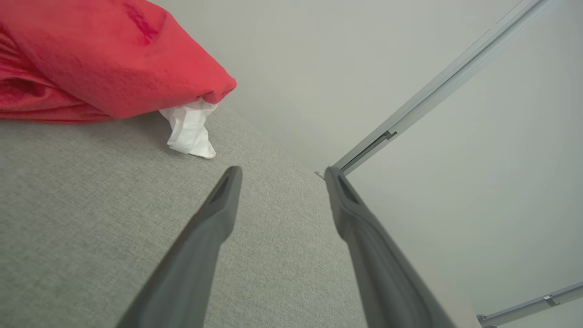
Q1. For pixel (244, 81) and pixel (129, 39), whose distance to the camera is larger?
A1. pixel (244, 81)

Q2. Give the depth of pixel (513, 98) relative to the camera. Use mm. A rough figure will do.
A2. 582

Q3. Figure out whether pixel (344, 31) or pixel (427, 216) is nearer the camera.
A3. pixel (344, 31)

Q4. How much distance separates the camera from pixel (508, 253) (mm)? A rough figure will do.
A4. 814

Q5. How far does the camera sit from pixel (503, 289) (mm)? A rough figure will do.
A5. 905

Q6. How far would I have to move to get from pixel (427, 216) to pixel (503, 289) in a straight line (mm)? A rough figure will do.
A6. 558

